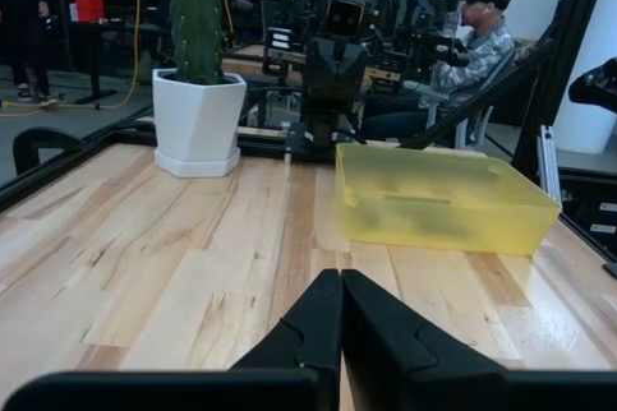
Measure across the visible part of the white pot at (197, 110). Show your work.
Physical size ≈ 13.3 cm
Edge pixels: (199, 86), (199, 176)
Size in the image = 176 − 86 = 90 px
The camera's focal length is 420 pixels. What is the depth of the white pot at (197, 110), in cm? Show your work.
Distance from the camera = focal length × physical size / size in the image = 420 × 13.3 / 90 = 62.1 cm
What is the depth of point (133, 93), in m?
4.41
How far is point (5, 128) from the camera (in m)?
3.39
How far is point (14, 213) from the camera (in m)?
0.47
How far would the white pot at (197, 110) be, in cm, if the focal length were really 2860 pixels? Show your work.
Distance from the camera = focal length × physical size / size in the image = 2860 × 13.3 / 90 = 422.6 cm
